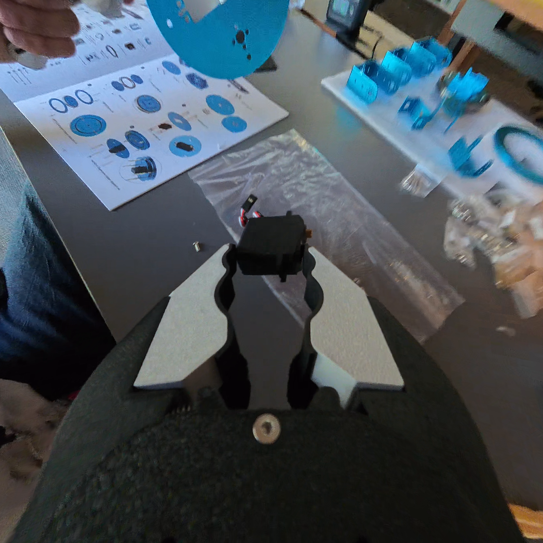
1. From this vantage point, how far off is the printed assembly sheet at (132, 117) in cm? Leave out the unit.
30.2
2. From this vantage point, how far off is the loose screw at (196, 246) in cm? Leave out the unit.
23.8
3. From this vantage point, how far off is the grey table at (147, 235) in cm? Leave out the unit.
24.0
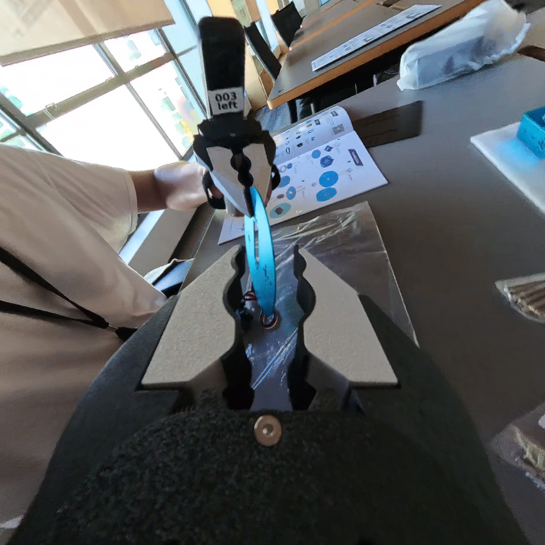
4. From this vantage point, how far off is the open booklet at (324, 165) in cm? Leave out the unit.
42.8
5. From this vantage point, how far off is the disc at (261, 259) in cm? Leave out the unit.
18.7
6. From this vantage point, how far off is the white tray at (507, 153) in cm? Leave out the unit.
26.1
